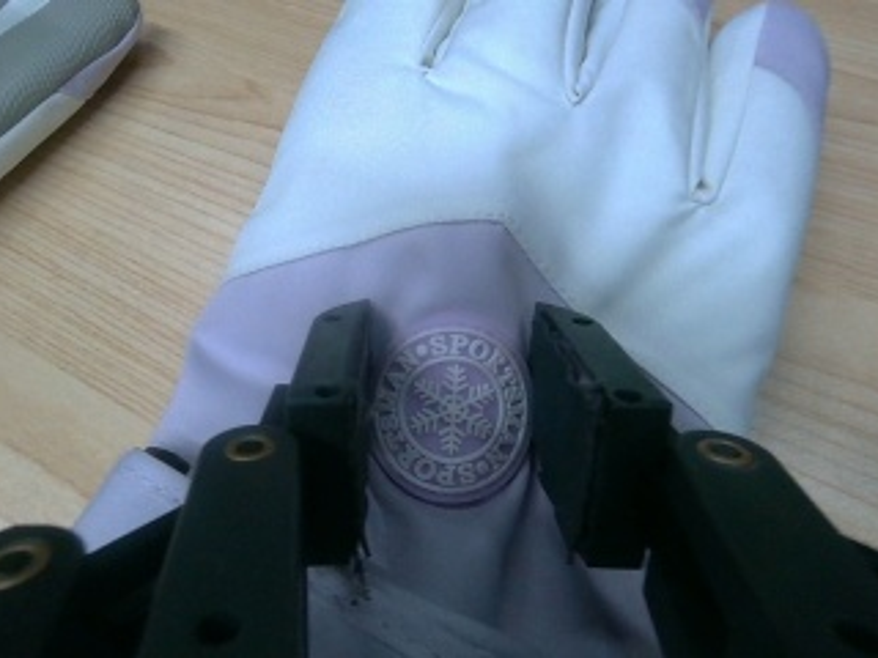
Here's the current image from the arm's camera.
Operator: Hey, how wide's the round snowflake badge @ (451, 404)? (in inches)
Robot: 0.9 in
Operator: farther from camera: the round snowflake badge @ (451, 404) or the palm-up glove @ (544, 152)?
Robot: the palm-up glove
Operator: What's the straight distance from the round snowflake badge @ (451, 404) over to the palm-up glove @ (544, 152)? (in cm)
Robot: 5.5 cm
